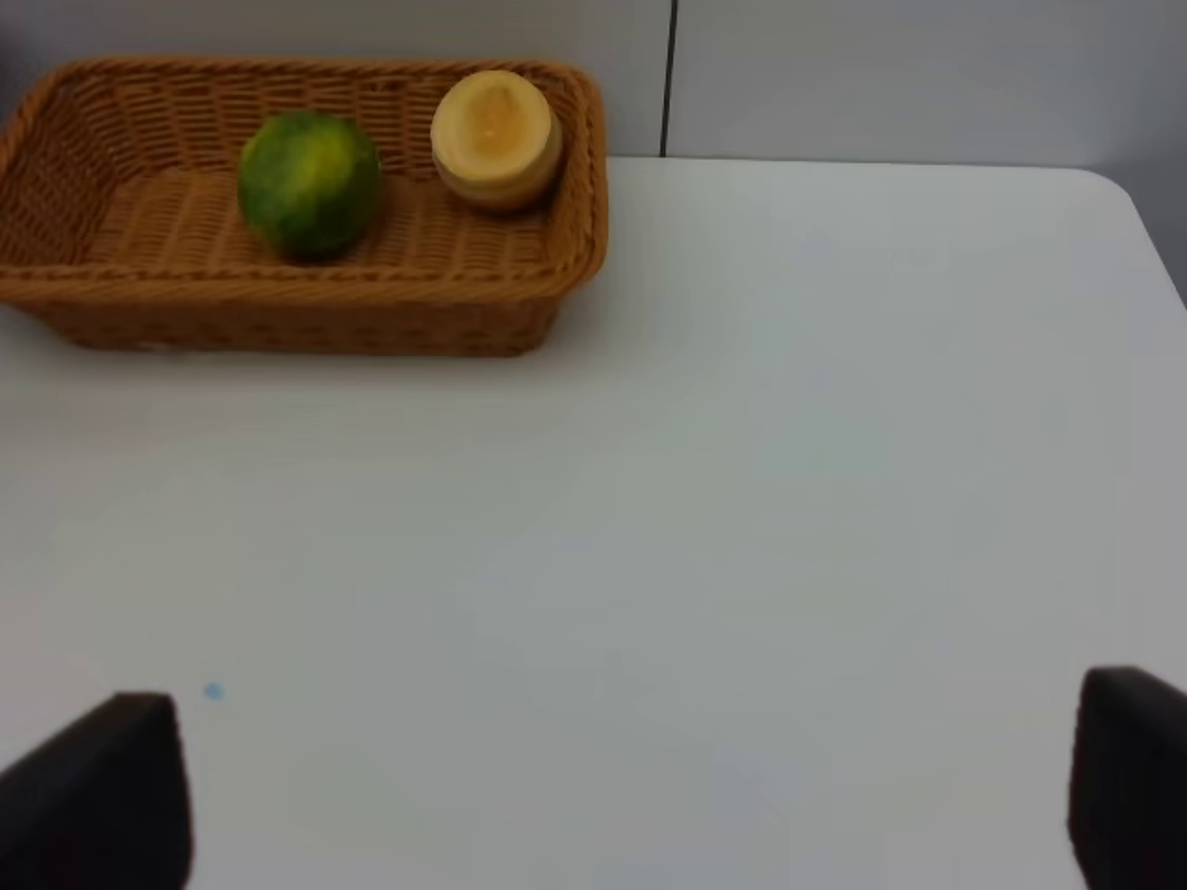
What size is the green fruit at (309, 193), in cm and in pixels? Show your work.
True size ≈ 7.1 cm
Opposite edges: (309, 112), (309, 256)
Apparent size = 256 - 112 = 144 px
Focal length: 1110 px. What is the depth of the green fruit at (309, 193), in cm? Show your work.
Distance from the camera = focal length · true size / apparent size = 1110 · 7.1 / 144 = 54.7 cm
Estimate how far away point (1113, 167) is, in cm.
64.7
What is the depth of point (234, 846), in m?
0.375
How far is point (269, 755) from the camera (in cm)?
39.6
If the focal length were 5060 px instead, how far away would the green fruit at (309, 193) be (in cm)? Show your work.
Distance from the camera = focal length · true size / apparent size = 5060 · 7.1 / 144 = 249.5 cm
